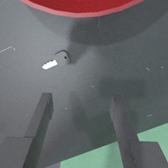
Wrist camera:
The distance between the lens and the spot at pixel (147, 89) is 23.4 cm.
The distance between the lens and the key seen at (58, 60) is 20.2 cm.
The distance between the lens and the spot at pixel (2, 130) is 28.3 cm.
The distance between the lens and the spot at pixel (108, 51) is 20.0 cm.
